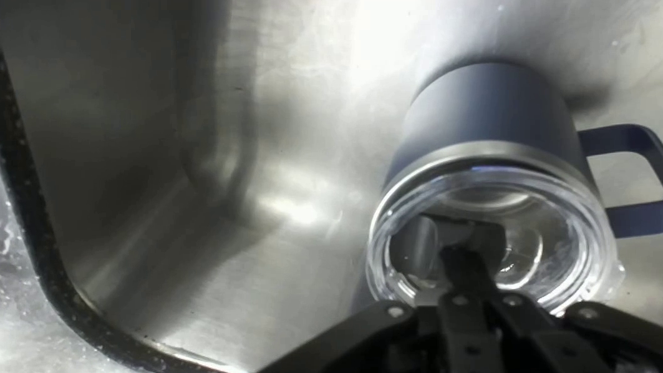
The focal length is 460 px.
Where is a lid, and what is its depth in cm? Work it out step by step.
Location: (498, 209)
Endpoints: (372, 229), (615, 244)
Size in pixels = √((615 - 372)² + (244 - 229)²) = 243 px
True size ≈ 8.7 cm
Distance from the camera = focal length · true size / size in pixels = 460 · 8.7 / 243 = 16.5 cm
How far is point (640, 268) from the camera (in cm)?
28.8
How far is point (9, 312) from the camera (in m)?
0.19
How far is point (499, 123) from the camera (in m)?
0.17
